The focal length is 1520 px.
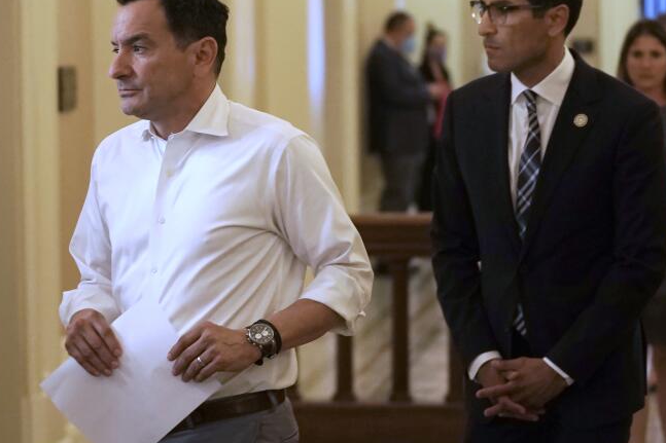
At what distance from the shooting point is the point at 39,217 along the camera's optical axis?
5.45 metres

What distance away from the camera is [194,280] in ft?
8.96

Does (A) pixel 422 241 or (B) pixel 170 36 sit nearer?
(B) pixel 170 36

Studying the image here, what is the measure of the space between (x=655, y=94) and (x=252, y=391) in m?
3.16

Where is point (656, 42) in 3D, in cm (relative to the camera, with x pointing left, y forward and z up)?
(-115, 544, 64)

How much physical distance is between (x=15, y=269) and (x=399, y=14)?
770 cm

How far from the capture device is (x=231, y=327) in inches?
108

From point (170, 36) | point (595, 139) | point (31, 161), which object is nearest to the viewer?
point (170, 36)

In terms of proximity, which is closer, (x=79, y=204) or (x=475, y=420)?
(x=475, y=420)

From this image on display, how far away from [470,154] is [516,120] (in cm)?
13

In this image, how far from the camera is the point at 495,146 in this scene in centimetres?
330

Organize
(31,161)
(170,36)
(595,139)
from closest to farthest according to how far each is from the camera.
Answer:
(170,36)
(595,139)
(31,161)

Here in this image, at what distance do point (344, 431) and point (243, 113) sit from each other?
354cm

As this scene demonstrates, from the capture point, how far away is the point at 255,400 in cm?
275

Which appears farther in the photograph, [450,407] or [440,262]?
[450,407]

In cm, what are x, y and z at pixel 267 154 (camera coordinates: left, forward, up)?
(12, 277, 12)

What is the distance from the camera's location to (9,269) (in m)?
5.40

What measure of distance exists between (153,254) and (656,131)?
1170 millimetres

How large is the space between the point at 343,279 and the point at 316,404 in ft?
11.7

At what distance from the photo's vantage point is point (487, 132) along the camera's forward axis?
3.32 meters

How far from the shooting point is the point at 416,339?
9.67 meters

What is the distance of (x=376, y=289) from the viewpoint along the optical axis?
1209cm

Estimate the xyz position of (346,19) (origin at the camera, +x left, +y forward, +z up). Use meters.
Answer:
(-0.10, 11.59, 1.54)
